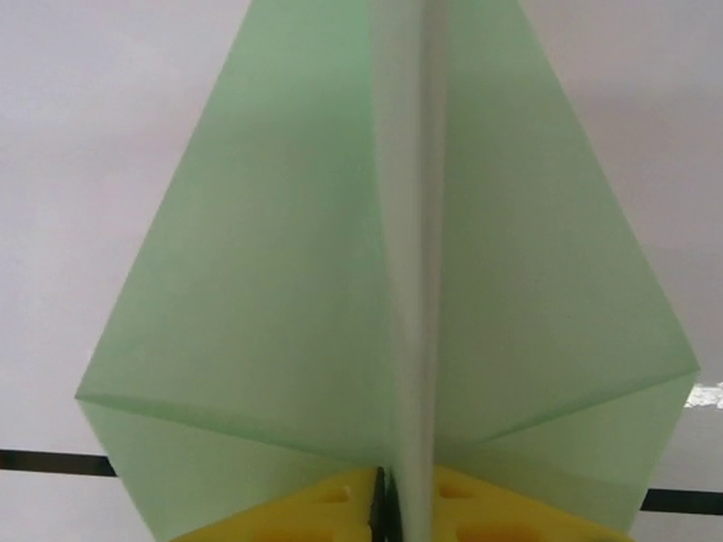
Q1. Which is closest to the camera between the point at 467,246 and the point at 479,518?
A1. the point at 479,518

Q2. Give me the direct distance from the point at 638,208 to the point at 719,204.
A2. 1.4 cm

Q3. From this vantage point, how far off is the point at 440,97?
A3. 9.3 cm

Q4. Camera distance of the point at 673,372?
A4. 8.8 cm

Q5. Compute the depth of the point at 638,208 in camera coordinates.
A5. 9.2 cm

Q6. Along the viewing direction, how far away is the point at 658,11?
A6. 9.4 cm

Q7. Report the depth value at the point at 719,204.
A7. 9.0 cm

